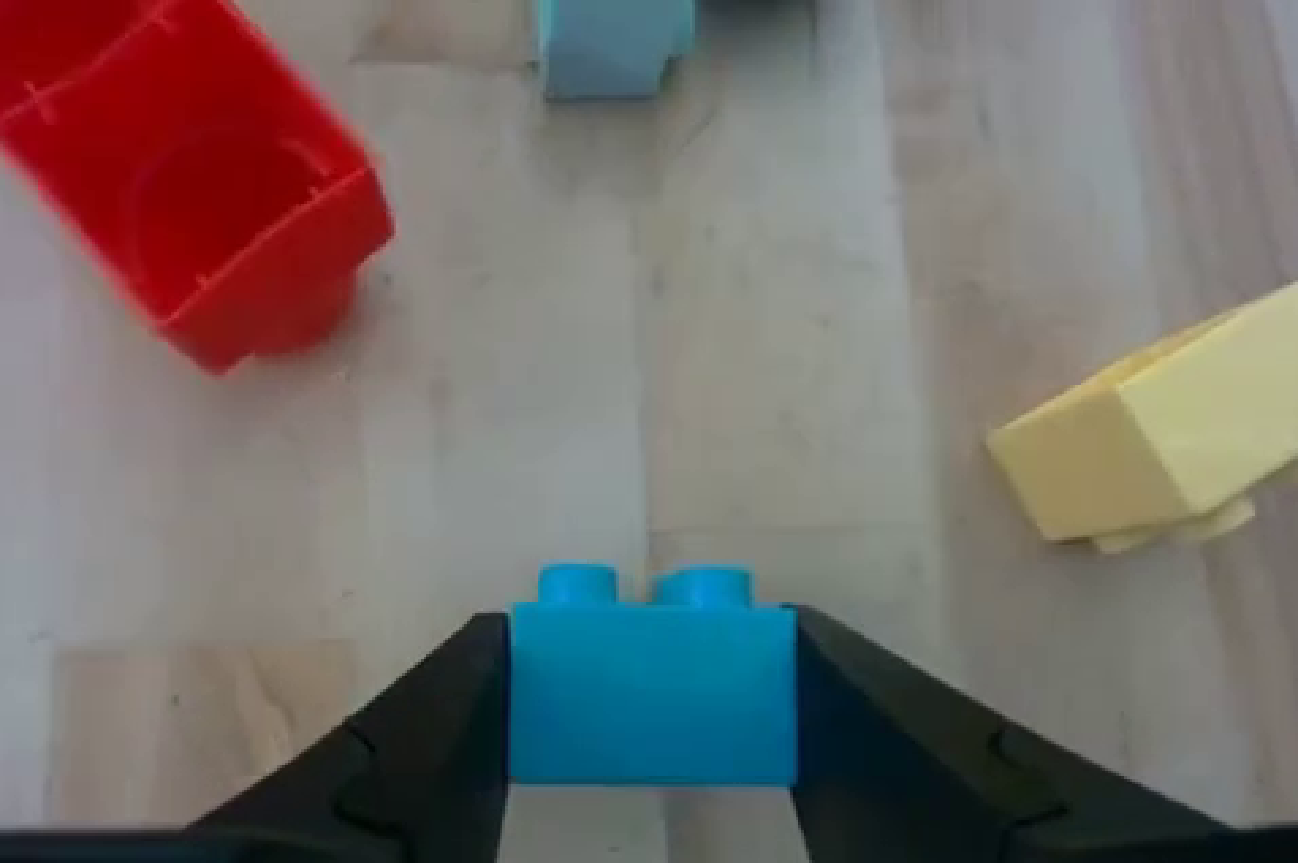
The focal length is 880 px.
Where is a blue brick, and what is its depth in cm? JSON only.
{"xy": [653, 685], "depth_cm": 9.2}
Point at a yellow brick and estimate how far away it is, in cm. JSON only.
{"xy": [1215, 405], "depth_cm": 11.0}
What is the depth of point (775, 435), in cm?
13.7
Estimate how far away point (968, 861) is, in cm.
6.2
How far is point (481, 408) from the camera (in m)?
0.13
